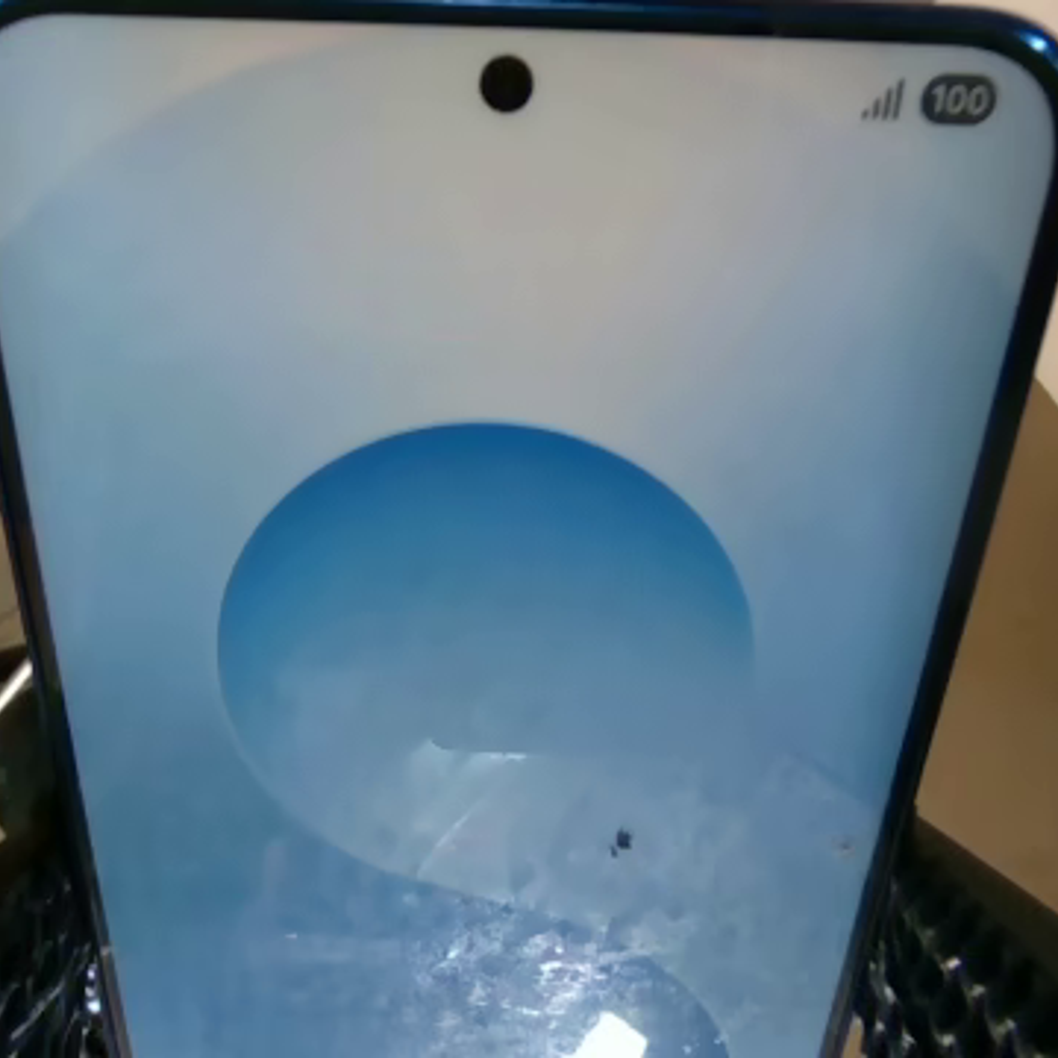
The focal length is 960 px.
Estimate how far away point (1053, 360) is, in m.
0.81
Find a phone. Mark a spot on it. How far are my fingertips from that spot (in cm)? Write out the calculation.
Where the fingertips would meet: at (477, 868), depth ~ 9.5 cm
Phone: at (509, 307), depth ~ 6.9 cm
Forward = object depth - fingertip depth = 6.9 - 9.5 = -2.6 cm
Right of the fingertips ~ 0.3 cm
Down from the fingertips ~ -5.0 cm
Total distance = sqrt(forward**2 + right**2 + down**2) = sqrt((-2.6)**2 + 0.3**2 + (-5.0)**2) = 5.6 cm
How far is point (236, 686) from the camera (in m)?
0.08
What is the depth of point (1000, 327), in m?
0.07
